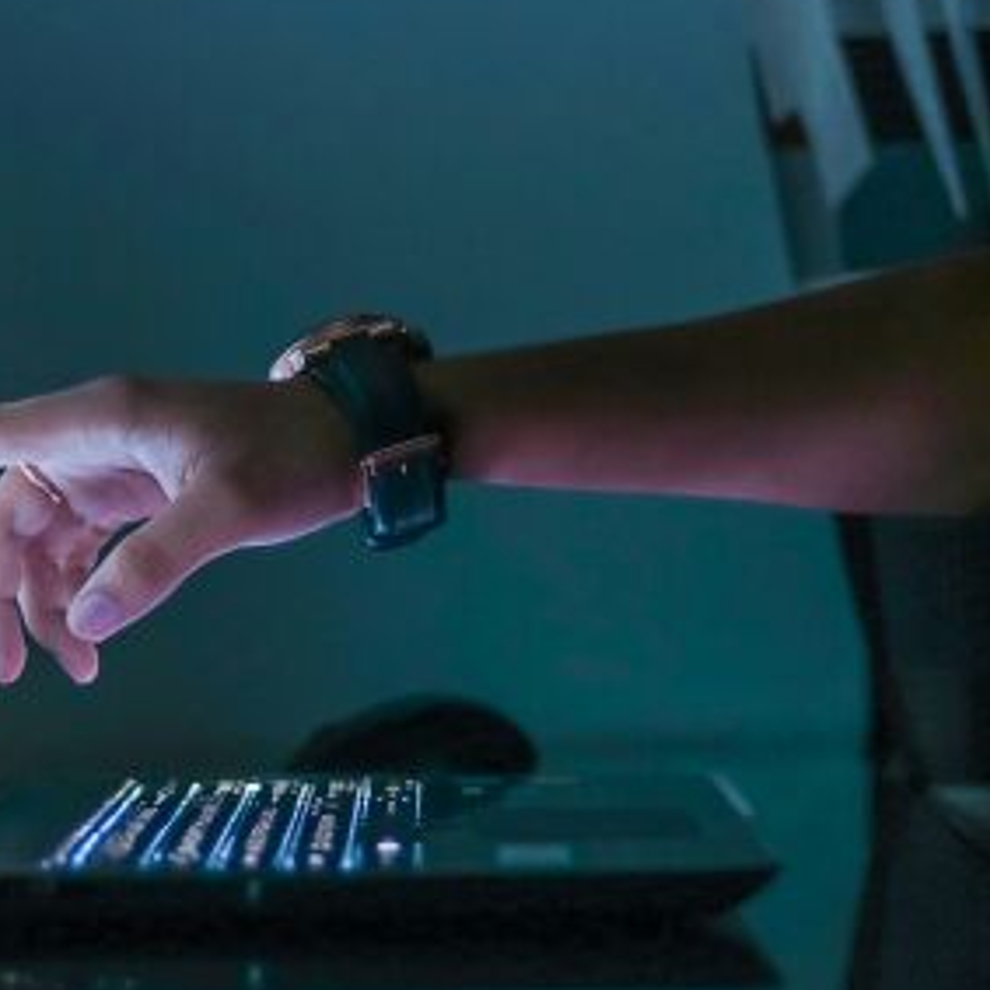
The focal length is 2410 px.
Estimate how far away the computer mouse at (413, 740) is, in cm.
134.6
